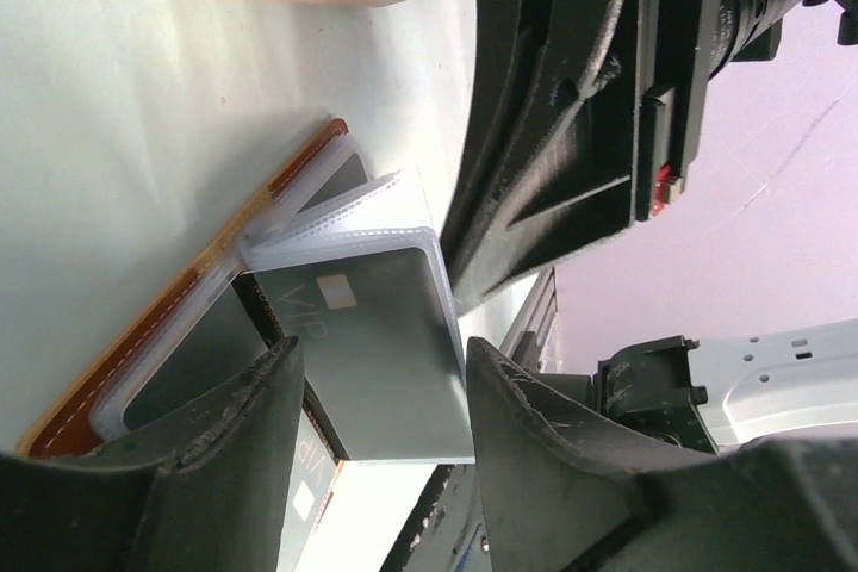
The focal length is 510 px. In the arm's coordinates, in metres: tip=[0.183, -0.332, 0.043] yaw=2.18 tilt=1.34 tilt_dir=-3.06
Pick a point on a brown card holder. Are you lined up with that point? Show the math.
Brown card holder: pixel (61, 435)
Where the gripper would land, going straight down: (383, 349)
Offset right in the picture: about -0.068 m
Offset up in the picture: about -0.017 m
Picture right, in the arm's axes = (cos(yaw), sin(yaw)) = (cos(2.18), sin(2.18)) = (-0.572, 0.820)
Picture up, in the arm's axes = (-sin(yaw), cos(yaw)) = (-0.820, -0.572)
Move = offset right * picture right + offset up * picture up = -0.068 * (-0.572, 0.820) + (-0.017) * (-0.820, -0.572) = (0.053, -0.046) m
Target = tip + move = (0.183, -0.332) + (0.053, -0.046) = (0.236, -0.378) m
Length of the move = sqrt(0.053^2 + (-0.046)^2) = 0.070 m
Lined up (within 0.02 m)? 0.070 >= 0.02, so no
